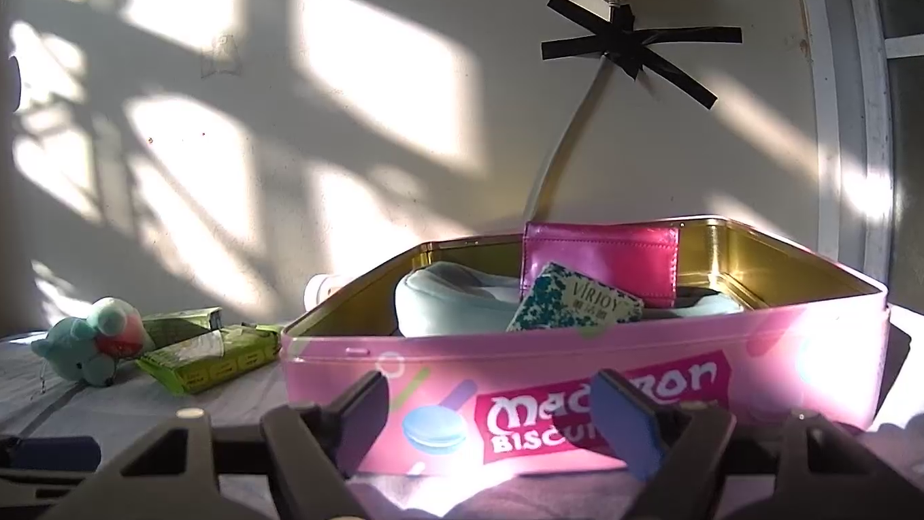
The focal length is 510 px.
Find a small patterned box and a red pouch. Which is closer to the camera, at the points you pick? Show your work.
Small patterned box: at (561, 297), depth ≈ 25.2 cm
Red pouch: at (633, 257), depth ≈ 29.9 cm
Depths: 25.2 < 29.9
Closer to the camera: small patterned box
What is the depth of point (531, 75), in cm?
48.9
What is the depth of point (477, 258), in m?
0.507
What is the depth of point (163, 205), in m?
0.494
